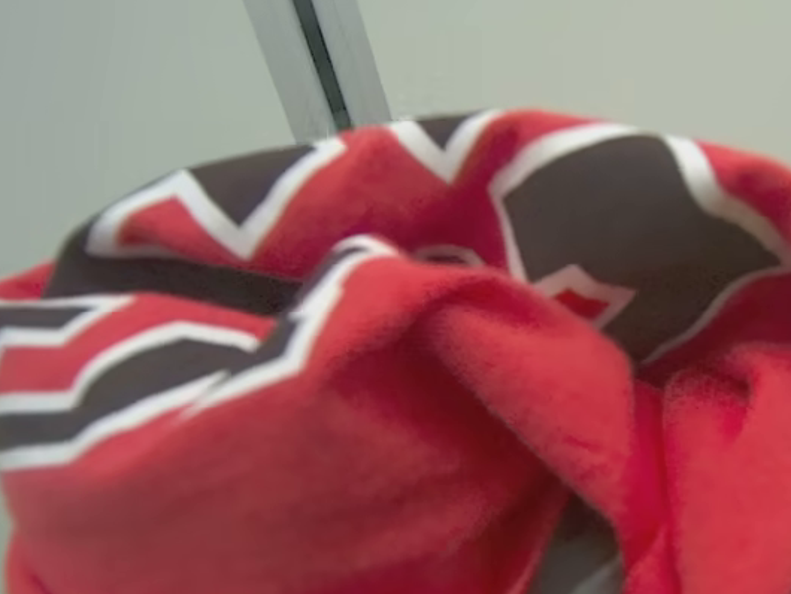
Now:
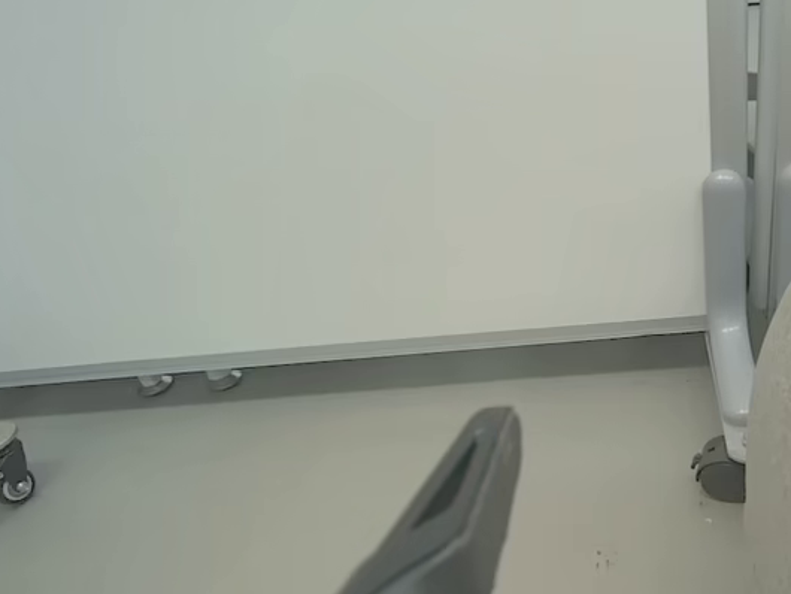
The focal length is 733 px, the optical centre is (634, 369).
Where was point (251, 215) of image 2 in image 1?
out of view
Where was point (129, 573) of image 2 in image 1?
out of view
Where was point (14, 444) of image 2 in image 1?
out of view
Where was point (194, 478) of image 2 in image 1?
out of view
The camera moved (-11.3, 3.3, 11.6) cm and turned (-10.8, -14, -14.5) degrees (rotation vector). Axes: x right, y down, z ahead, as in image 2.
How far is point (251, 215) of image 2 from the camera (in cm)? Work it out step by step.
Match in image 1: out of view, so can't triangulate
Estimated depth ≈ 69.1 cm
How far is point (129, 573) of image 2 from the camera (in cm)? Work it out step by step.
Match in image 1: out of view, so can't triangulate
Estimated depth ≈ 66.2 cm
